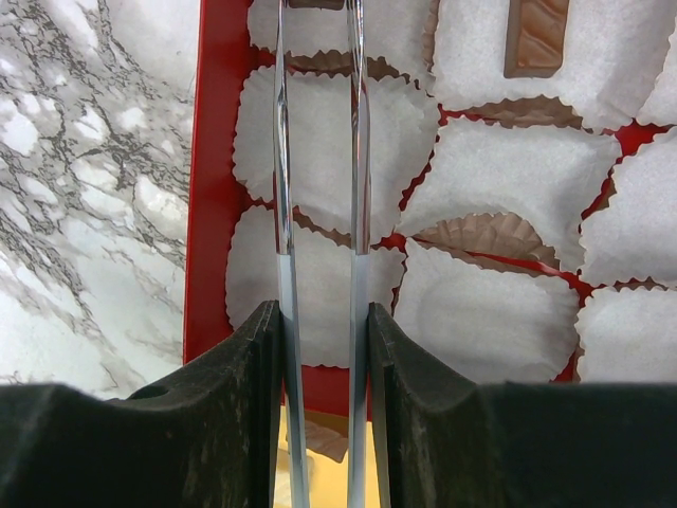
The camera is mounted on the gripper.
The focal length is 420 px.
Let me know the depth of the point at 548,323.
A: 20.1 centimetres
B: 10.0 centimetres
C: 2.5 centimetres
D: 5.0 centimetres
A
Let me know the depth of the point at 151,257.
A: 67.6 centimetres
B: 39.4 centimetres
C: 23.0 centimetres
C
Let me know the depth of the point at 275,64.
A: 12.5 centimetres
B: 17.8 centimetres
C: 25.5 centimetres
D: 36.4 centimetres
B
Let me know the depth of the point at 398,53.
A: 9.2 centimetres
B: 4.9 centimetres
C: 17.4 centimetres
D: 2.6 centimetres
C
